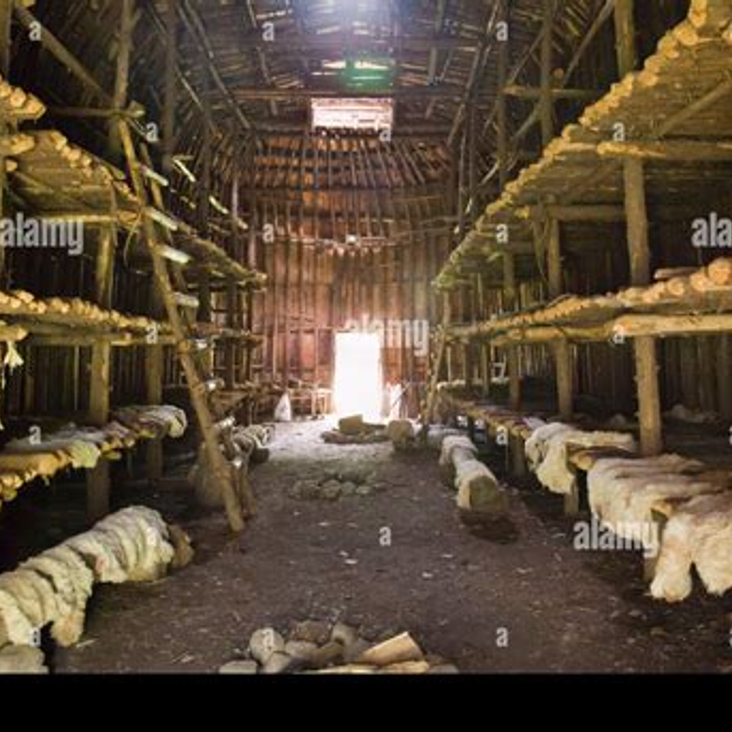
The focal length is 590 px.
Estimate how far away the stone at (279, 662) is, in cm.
462.5
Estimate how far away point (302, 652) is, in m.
4.852
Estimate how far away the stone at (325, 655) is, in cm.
480.1
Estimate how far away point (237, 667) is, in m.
4.637
